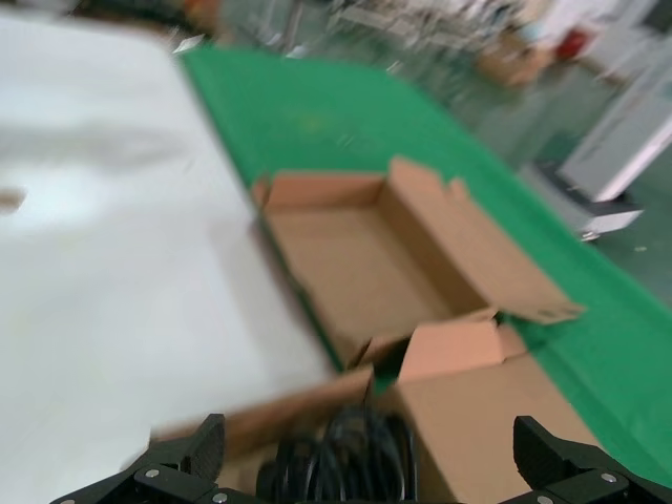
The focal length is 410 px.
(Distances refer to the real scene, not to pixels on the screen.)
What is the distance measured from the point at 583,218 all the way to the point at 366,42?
298.2 cm

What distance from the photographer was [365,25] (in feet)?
14.933

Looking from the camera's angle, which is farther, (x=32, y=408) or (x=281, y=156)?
(x=281, y=156)

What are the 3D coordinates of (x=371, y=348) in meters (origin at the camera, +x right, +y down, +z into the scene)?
(0.029, 0.082, 0.361)

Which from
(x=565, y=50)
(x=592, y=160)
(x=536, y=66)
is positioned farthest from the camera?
(x=565, y=50)

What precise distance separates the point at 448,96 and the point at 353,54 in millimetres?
964

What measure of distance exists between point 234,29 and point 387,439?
135.07 inches

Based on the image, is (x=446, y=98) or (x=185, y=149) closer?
(x=185, y=149)

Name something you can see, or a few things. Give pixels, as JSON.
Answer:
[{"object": "cords", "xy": [352, 453]}]

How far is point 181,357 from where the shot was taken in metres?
0.356

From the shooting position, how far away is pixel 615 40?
18.812 feet

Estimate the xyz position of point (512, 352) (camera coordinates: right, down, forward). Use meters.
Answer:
(0.201, 0.113, 0.472)

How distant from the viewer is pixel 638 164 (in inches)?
84.18

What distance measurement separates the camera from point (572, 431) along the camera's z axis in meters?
0.421

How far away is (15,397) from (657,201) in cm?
427.4

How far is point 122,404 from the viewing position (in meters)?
0.315

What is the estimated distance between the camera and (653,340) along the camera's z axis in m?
0.590

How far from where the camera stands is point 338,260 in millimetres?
496
